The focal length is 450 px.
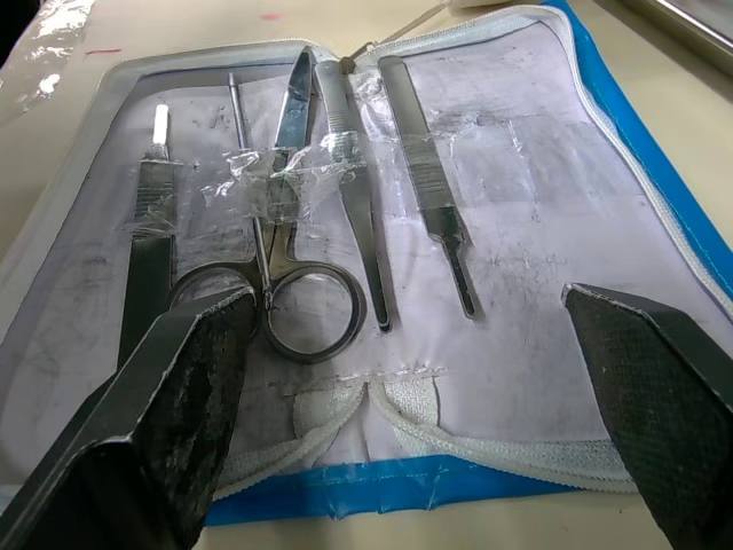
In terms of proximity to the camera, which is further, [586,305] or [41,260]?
[41,260]

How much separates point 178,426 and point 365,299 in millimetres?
51

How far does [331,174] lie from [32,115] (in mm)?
127

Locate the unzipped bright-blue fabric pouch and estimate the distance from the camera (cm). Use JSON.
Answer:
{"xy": [641, 149], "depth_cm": 12.5}

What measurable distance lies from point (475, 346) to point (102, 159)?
126 mm

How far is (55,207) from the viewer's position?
128 millimetres

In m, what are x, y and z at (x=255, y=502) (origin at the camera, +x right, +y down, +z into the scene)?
(-0.020, 0.042, 0.081)

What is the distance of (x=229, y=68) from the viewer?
6.57 inches

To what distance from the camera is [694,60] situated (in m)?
0.155

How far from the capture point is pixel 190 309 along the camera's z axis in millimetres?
83

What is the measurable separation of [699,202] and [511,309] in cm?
5.9

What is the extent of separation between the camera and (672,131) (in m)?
0.130

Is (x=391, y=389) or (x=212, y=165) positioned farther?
(x=212, y=165)

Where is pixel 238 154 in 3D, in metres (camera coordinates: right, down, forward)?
(-0.039, -0.036, 0.137)

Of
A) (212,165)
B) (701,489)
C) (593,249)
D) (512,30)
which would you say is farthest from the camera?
(512,30)

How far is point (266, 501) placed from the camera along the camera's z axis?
0.268 feet

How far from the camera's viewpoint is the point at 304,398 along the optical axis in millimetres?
92

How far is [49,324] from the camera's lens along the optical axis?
105mm
